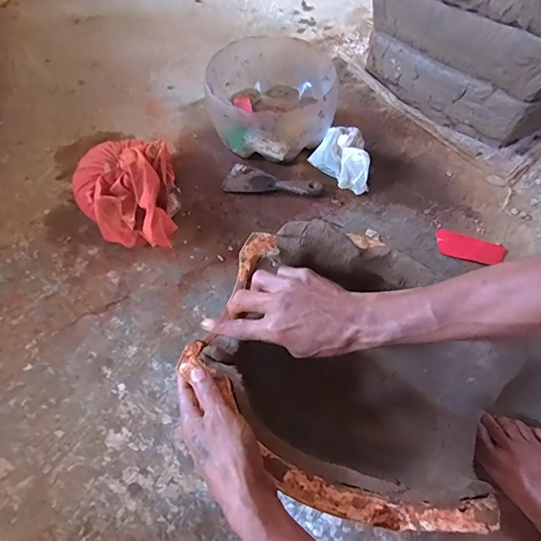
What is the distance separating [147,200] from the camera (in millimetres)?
597

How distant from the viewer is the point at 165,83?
3.146ft

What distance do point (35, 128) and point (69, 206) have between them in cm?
24.0

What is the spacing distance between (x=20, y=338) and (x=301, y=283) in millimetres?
449

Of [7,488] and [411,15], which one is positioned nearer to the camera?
[7,488]

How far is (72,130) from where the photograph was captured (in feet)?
2.814

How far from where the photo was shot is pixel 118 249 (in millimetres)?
699

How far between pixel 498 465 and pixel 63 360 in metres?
0.594

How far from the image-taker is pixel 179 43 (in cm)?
101.8

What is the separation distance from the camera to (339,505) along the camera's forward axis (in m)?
0.364

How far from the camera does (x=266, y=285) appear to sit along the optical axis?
45.7 cm

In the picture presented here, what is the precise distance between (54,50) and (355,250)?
3.108ft

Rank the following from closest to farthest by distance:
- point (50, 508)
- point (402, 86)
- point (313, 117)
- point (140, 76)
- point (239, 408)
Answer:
point (239, 408) < point (50, 508) < point (313, 117) < point (402, 86) < point (140, 76)

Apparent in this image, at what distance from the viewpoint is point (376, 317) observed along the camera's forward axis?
0.404 meters

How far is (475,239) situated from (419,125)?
0.304m

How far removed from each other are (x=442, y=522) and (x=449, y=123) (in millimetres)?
736

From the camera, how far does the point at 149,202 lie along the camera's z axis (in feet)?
1.956

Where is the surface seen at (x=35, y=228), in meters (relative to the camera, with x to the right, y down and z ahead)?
(-0.406, -0.072, 0.721)

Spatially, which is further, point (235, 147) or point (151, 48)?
point (151, 48)

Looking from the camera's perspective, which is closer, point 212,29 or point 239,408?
point 239,408

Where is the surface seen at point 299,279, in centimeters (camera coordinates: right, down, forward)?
(3.1, 1.0, 43.9)

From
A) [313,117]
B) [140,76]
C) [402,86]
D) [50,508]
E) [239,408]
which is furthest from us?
[140,76]

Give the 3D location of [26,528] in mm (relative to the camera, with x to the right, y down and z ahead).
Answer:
(-287, 305, 478)
